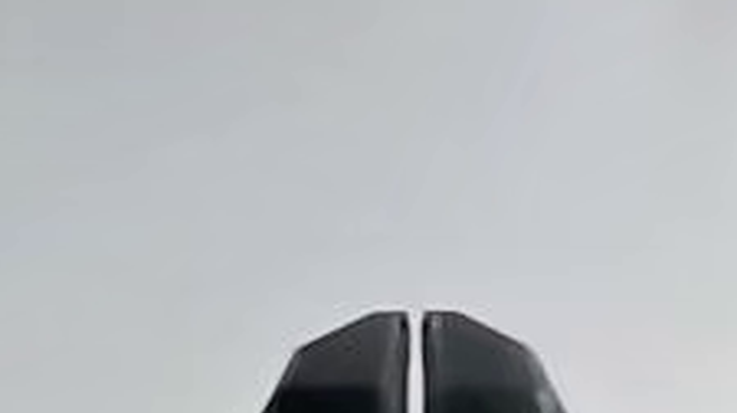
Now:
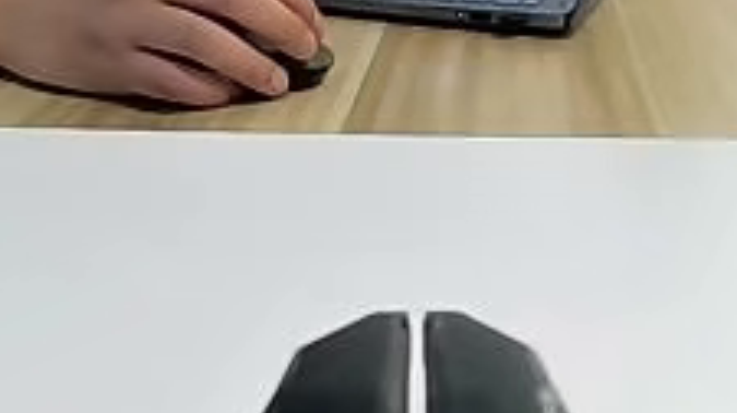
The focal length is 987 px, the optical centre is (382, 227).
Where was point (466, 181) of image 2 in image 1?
[562, 8]
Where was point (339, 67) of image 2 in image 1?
out of view
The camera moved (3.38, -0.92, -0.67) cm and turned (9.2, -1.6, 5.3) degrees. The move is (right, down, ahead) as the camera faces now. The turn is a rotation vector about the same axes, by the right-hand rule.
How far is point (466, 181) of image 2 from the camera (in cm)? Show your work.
In image 1: (562, 8)
Lens distortion: small
Corrected for the turn = (562, 8) rotated by (-9.2, 1.6, -5.3) degrees = (573, 152)
Shift in x = 573 - 466 = 107 px
Pixels from centre = 573 - 382 = 191 px
Depth = (focal length · move right - pixels from centre · move ahead) / shift = (987 · 3.38 - 191 · (-0.67)) / 107 = (3336.06 - (-127.97)) / 107 = 3464.03 / 107 = 32.4 cm
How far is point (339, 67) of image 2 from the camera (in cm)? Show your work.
In image 1: out of view, so can't triangulate
Depth by eye ≈ 45.5 cm
